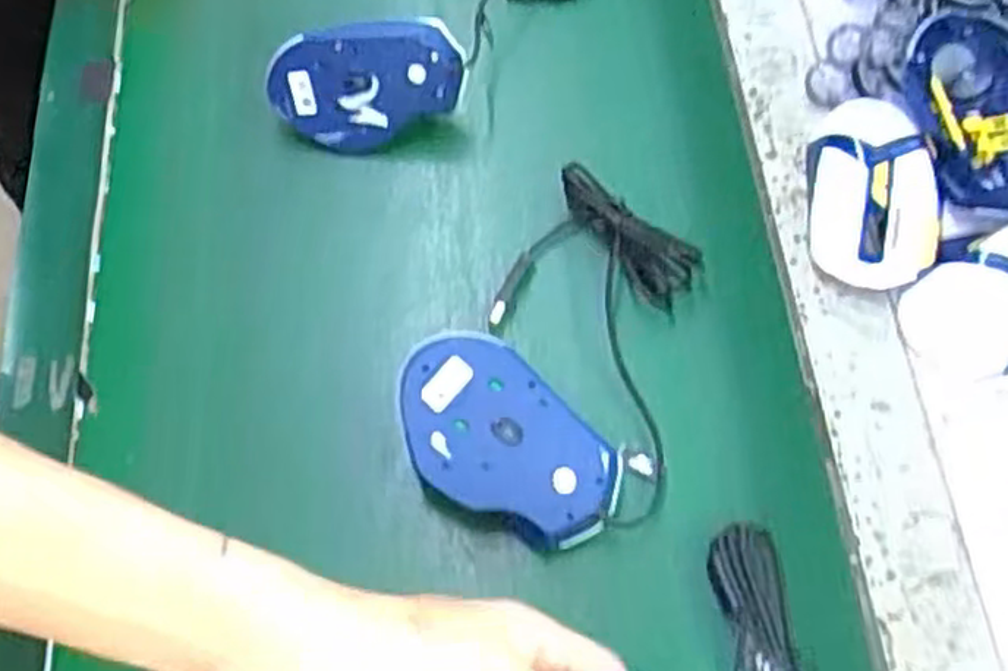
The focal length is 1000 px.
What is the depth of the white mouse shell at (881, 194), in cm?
55.2
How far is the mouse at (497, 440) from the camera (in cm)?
50.7
